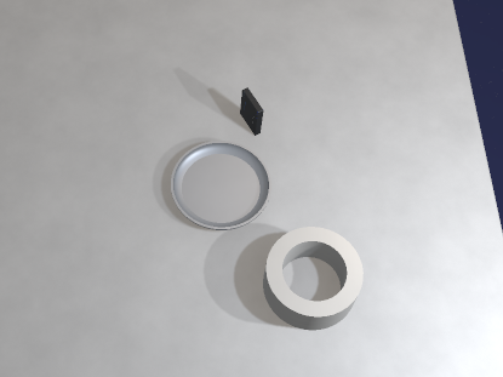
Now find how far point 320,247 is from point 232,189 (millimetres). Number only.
144
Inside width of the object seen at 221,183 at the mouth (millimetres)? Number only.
124
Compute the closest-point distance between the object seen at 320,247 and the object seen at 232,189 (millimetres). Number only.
49
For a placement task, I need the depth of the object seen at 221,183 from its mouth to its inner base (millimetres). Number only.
11
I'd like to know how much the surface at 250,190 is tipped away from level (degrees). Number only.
0
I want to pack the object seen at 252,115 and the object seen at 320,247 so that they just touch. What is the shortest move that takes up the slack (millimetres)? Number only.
166
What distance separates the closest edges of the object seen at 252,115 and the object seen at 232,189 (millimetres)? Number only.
29
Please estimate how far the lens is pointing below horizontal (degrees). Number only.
62
